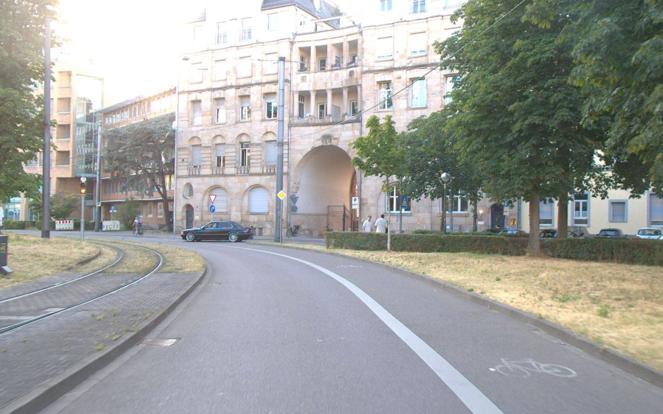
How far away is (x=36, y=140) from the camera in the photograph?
111 feet

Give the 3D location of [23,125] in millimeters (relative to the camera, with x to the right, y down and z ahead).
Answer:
(-16825, -4249, 35211)

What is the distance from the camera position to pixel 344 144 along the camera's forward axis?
55762 mm

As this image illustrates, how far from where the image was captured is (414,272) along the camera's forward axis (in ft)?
67.6

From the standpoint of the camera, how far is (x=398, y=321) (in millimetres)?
11443

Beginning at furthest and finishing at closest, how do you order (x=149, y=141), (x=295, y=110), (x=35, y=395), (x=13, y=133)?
(x=149, y=141) → (x=295, y=110) → (x=13, y=133) → (x=35, y=395)

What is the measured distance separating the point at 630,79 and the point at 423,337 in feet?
33.1

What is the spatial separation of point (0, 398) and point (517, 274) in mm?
15157

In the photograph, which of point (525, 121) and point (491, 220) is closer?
point (525, 121)

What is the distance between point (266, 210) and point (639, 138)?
46.6 meters

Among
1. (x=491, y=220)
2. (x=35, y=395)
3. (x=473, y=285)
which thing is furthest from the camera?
(x=491, y=220)

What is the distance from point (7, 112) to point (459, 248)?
77.6 feet

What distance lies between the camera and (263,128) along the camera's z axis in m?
59.3

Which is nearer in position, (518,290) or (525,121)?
(518,290)

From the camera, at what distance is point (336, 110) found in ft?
194

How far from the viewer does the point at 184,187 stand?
6390 centimetres

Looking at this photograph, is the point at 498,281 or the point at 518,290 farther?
the point at 498,281

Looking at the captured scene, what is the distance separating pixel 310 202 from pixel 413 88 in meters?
14.8

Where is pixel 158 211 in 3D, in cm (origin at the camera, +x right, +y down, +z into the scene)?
(-2107, 50, 7842)

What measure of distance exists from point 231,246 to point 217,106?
23101 mm

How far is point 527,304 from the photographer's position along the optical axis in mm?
12121

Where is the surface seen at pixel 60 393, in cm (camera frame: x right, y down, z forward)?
(-265, 174, 629)

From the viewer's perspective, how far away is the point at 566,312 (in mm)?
10950
